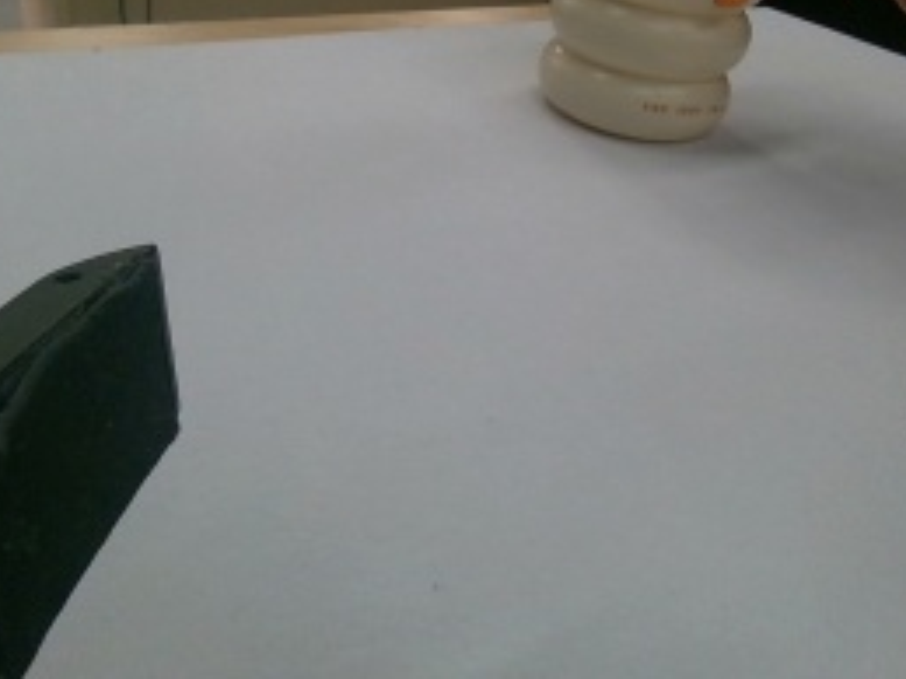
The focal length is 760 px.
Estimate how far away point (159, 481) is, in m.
0.176
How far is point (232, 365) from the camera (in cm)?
21.2
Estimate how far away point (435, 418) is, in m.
0.205
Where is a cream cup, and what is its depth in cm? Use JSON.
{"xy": [641, 110], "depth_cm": 37.4}
